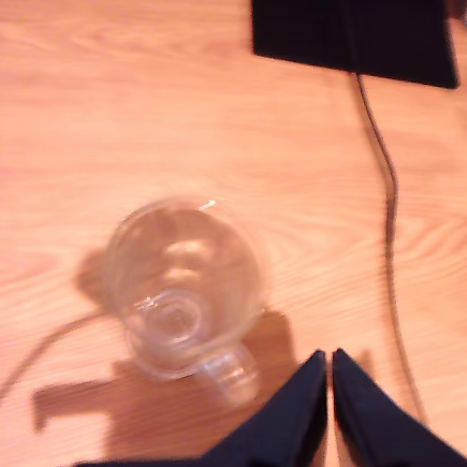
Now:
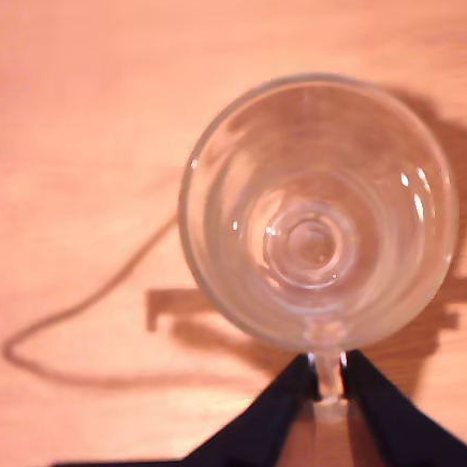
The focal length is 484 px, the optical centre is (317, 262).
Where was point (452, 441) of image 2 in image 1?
on the gripper
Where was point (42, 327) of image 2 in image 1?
out of view
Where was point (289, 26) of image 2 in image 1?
[148, 157]
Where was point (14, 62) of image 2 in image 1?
out of view
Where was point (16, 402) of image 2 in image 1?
out of view
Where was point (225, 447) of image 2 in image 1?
on the gripper
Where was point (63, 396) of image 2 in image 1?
out of view
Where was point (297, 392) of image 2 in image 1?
on the gripper
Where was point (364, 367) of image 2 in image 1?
on the gripper
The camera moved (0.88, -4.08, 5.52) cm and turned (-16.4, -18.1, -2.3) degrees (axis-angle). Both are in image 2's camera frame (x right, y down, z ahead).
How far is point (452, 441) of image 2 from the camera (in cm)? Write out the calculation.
Same point in image 1: it moves with the camera, so can't triangulate
Depth by eye ≈ 8.5 cm
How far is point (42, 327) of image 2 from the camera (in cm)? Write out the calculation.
Same point in image 1: out of view, so can't triangulate
Depth by eye ≈ 24.0 cm
